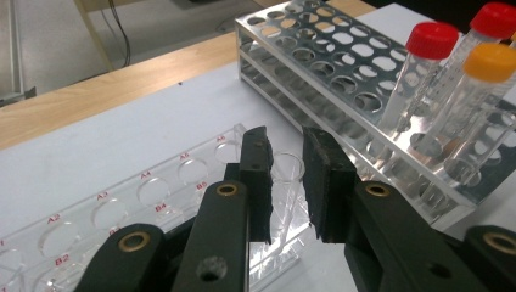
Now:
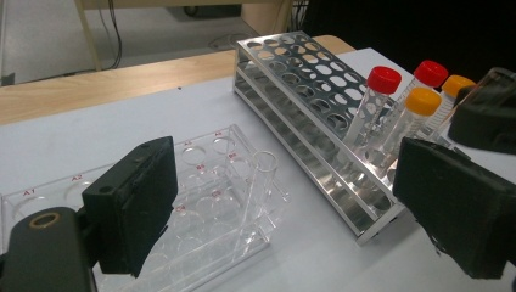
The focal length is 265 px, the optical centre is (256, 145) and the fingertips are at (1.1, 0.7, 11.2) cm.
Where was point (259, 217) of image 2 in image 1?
[288, 241]
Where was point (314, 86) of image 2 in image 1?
[333, 61]
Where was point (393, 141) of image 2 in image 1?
[447, 120]
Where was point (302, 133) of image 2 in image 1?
[324, 119]
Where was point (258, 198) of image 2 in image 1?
[281, 219]
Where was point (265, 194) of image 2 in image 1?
[290, 211]
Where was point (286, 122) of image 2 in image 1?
[303, 108]
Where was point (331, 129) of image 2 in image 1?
[361, 113]
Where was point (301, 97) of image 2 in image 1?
[318, 77]
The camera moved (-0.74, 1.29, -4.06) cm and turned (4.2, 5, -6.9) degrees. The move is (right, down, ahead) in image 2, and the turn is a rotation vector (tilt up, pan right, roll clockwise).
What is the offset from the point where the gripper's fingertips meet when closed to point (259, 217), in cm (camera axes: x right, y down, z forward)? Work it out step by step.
In image 1: (288, 241)
Lens distortion: small
Corrected for the turn = (288, 241) rotated by (-4.2, -5, 6.9) degrees = (252, 265)
Parallax in y = 265 - 217 = 48 px
Pixels from centre = 265 - 145 = 120 px
Depth = (focal length * move down - pixels from centre * move ahead) / parallax = (265 * 1.29 - 120 * (-4.06)) / 48 = (341.85 - (-487.2)) / 48 = 829.05 / 48 = 17.3 cm
Right of the camera = (x - centre x) * depth / focal length = (259 - 256) * 17.3 / 265 = 0.2 cm
Down from the camera = (y - centre y) * depth / focal length = (217 - 145) * 17.3 / 265 = 4.7 cm
Offset = (right, down, depth) - fingertips = (0.2, 4.7, 17.3) - (1.1, 0.7, 11.2) = (-0.9, 4.0, 6.1) cm
Between the fingers? no
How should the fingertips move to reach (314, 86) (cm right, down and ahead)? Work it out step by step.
In image 1: (333, 61)
Lens distortion: small
Corrected for the turn = (333, 61) rotated by (-4.2, -5, 6.9) degrees = (315, 92)
Parallax in y = 92 - 86 = 6 px, too small to triangulate
Depth: about 26.5 cm
Right of the camera = (x - centre x) * depth / focal length = (314 - 256) * 26.5 / 265 = 5.8 cm
Down from the camera = (y - centre y) * depth / focal length = (86 - 145) * 26.5 / 265 = -5.9 cm
Offset = (right, down, depth) - fingertips = (5.8, -5.9, 26.5) - (1.1, 0.7, 11.2) = (4.7, -6.6, 15.3) cm
Between the fingers? no
